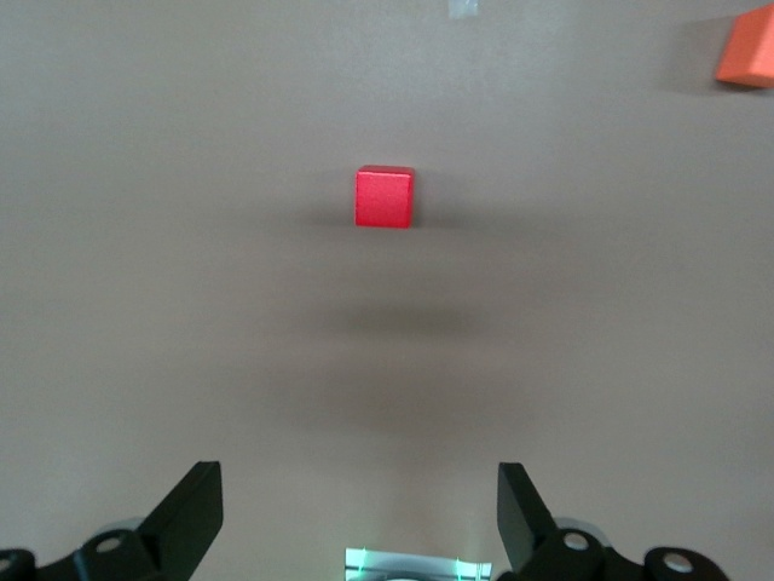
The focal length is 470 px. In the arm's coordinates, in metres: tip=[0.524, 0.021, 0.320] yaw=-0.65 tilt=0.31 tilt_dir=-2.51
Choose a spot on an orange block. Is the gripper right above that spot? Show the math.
Orange block: at (747, 57)
Where the gripper would land: (409, 234)
Offset right in the picture ~ 0.264 m
Offset up in the picture ~ 0.150 m
Picture right, in the arm's axes = (cos(yaw), sin(yaw)) = (cos(-0.65), sin(-0.65)) = (0.796, -0.605)
Picture up, in the arm's axes = (-sin(yaw), cos(yaw)) = (0.605, 0.796)
Move = offset right * picture right + offset up * picture up = 0.264 * (0.796, -0.605) + 0.150 * (0.605, 0.796) = (0.301, -0.040) m
Target = tip + move = (0.524, 0.021) + (0.301, -0.040) = (0.825, -0.019) m
Distance to move = sqrt(0.301**2 + (-0.040)**2) = 0.304 m
Lined up (within 0.02 m)? 0.304 >= 0.02, so no
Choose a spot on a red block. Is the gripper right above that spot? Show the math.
Red block: at (382, 187)
Where the gripper would land: (409, 234)
Offset right in the picture ~ -0.021 m
Offset up in the picture ~ 0.054 m
Picture right, in the arm's axes = (cos(yaw), sin(yaw)) = (cos(-0.65), sin(-0.65)) = (0.796, -0.605)
Picture up, in the arm's axes = (-sin(yaw), cos(yaw)) = (0.605, 0.796)
Move = offset right * picture right + offset up * picture up = -0.021 * (0.796, -0.605) + 0.054 * (0.605, 0.796) = (0.016, 0.056) m
Target = tip + move = (0.524, 0.021) + (0.016, 0.056) = (0.540, 0.077) m
Distance to move = sqrt(0.016**2 + 0.056**2) = 0.058 m
Lined up (within 0.02 m)? 0.058 >= 0.02, so no
